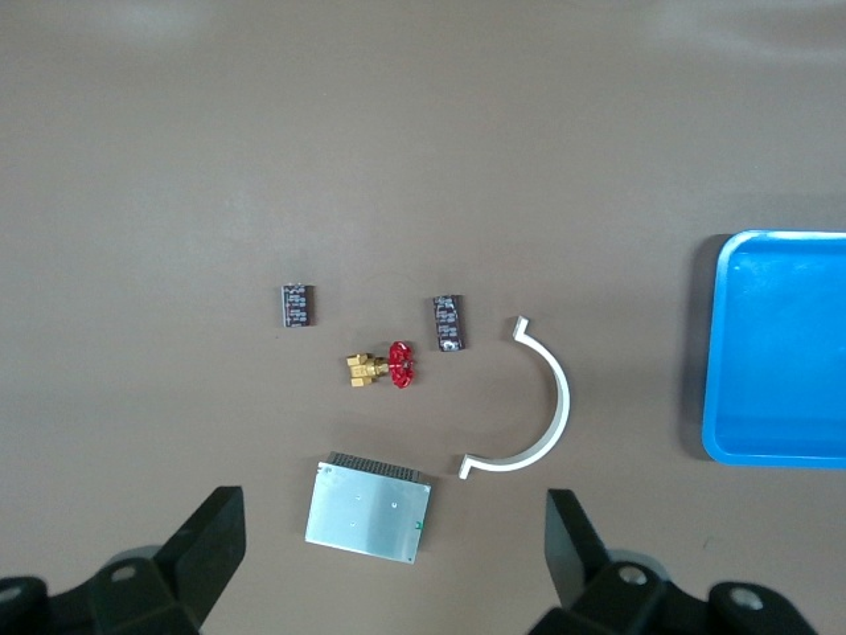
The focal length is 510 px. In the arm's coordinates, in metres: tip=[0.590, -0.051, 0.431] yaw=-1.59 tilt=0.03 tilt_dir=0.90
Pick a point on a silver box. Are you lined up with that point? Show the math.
Silver box: pixel (368, 503)
Going straight down, the gripper lands at: (427, 350)
Error right in the picture ≈ -0.069 m
Error up in the picture ≈ -0.170 m
Picture right, in the arm's axes = (cos(yaw), sin(yaw)) = (cos(-1.59), sin(-1.59)) = (-0.019, -1.000)
Picture up, in the arm's axes = (-sin(yaw), cos(yaw)) = (1.000, -0.019)
Move = error right × picture right + error up × picture up = -0.069 × (-0.019, -1.000) + (-0.170) × (1.000, -0.019) = (-0.169, 0.072) m
New position = tip + move = (0.590, -0.051) + (-0.169, 0.072) = (0.421, 0.021) m
Distance to move = √((-0.169)² + 0.072²) = 0.184 m
Lined up (within 0.02 m)? 0.184 ≥ 0.02, so no
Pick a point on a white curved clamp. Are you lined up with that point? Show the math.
White curved clamp: pixel (536, 453)
Going straight down, the gripper lands at: (427, 350)
Error right in the picture ≈ 0.122 m
Error up in the picture ≈ -0.118 m
Picture right, in the arm's axes = (cos(yaw), sin(yaw)) = (cos(-1.59), sin(-1.59)) = (-0.019, -1.000)
Picture up, in the arm's axes = (-sin(yaw), cos(yaw)) = (1.000, -0.019)
Move = error right × picture right + error up × picture up = 0.122 × (-0.019, -1.000) + (-0.118) × (1.000, -0.019) = (-0.120, -0.120) m
New position = tip + move = (0.590, -0.051) + (-0.120, -0.120) = (0.470, -0.171) m
Distance to move = √((-0.120)² + (-0.120)²) = 0.170 m
Lined up (within 0.02 m)? 0.170 ≥ 0.02, so no
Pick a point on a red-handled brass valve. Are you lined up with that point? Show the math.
Red-handled brass valve: pixel (365, 367)
Going straight down, the gripper lands at: (427, 350)
Error right in the picture ≈ -0.069 m
Error up in the picture ≈ -0.016 m
Picture right, in the arm's axes = (cos(yaw), sin(yaw)) = (cos(-1.59), sin(-1.59)) = (-0.019, -1.000)
Picture up, in the arm's axes = (-sin(yaw), cos(yaw)) = (1.000, -0.019)
Move = error right × picture right + error up × picture up = -0.069 × (-0.019, -1.000) + (-0.016) × (1.000, -0.019) = (-0.015, 0.069) m
New position = tip + move = (0.590, -0.051) + (-0.015, 0.069) = (0.575, 0.018) m
Distance to move = √((-0.015)² + 0.069²) = 0.071 m
Lined up (within 0.02 m)? 0.071 ≥ 0.02, so no
